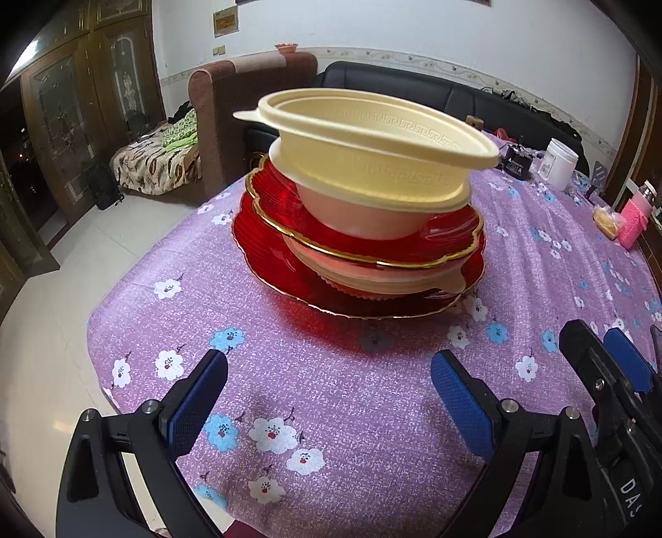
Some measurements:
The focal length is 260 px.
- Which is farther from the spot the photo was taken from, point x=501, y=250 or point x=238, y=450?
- Point x=501, y=250
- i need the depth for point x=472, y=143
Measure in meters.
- 0.133 metres
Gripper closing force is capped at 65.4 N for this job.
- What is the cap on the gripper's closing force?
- The closing force is capped at 65.4 N.
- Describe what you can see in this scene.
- A stack of cream-colored and red dishes sits on a table covered with a purple flowered cloth, with gripper fingers reaching in from the bottom. Behind it are a black and brown sofa against a pale wall, and smaller items such as a white container and a pink bottle sit to the right. On the left there are wooden doors, a light tiled floor and part of a bed.
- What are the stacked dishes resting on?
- A table with a purple floral cloth
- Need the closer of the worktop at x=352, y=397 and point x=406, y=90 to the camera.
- The worktop at x=352, y=397
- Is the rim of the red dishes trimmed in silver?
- No, the red dishes have gold-colored trim.
